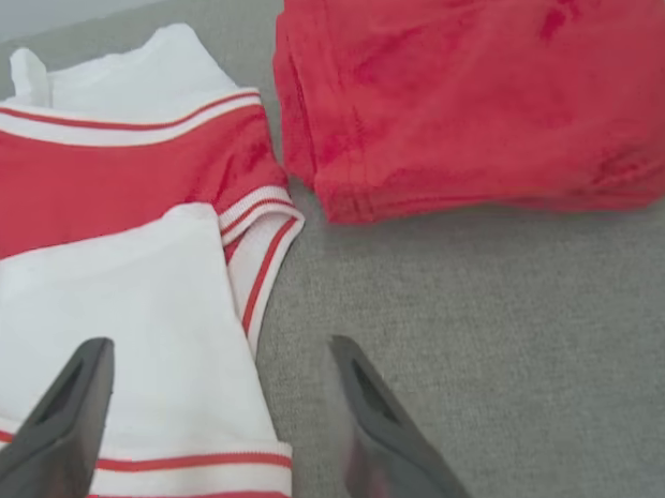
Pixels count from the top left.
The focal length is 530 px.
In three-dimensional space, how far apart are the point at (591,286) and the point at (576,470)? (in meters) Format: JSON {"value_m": 0.068}
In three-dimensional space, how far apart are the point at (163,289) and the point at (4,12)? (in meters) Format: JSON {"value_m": 0.523}
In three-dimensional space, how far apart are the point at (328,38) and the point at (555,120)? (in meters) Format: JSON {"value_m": 0.095}
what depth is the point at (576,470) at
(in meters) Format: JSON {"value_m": 0.172}
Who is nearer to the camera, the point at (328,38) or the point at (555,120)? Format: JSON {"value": "point at (555,120)"}
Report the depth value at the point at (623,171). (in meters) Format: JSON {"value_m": 0.187}
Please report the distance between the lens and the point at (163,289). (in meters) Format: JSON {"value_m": 0.192}
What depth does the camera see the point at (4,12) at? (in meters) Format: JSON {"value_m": 0.531}
